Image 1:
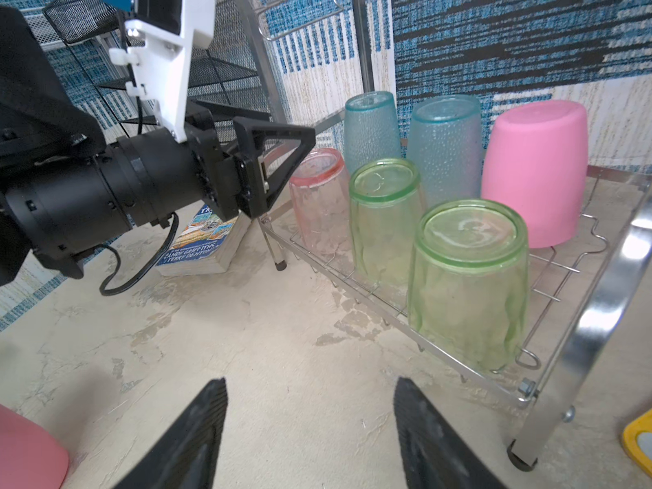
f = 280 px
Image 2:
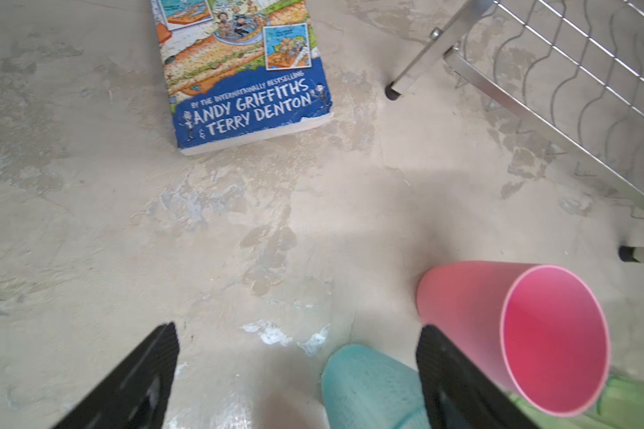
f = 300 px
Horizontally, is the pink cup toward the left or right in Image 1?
right

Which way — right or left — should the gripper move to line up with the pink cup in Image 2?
right

